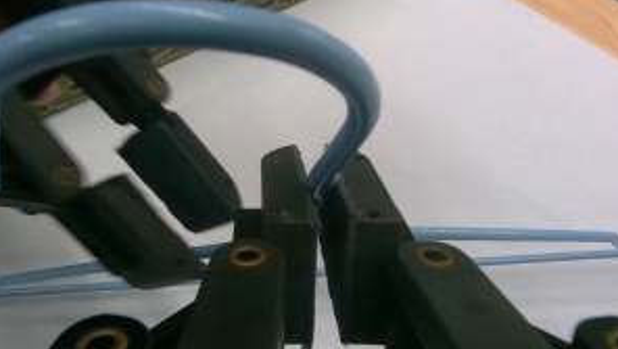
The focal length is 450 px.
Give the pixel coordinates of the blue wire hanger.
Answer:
(172, 17)

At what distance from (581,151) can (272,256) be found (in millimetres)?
291

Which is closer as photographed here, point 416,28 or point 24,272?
point 24,272

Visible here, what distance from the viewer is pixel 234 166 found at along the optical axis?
28.2 centimetres

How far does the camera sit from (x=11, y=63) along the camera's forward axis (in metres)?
0.06

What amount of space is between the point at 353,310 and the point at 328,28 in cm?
31.0

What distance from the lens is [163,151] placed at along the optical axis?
0.13 metres

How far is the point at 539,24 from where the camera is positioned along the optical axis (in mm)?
370

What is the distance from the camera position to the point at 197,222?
0.468ft

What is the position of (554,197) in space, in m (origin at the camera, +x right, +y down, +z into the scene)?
(0.144, 0.013, 0.281)

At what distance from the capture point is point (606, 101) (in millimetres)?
327

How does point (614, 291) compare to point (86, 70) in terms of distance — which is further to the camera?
point (614, 291)

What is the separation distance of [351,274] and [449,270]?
0.056 ft

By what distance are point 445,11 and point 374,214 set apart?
13.33 inches

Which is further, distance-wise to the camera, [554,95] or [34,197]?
[554,95]

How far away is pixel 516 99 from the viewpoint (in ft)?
1.06

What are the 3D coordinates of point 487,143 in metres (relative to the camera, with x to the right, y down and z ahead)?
(0.113, -0.020, 0.301)

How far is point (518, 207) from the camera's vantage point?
275 mm
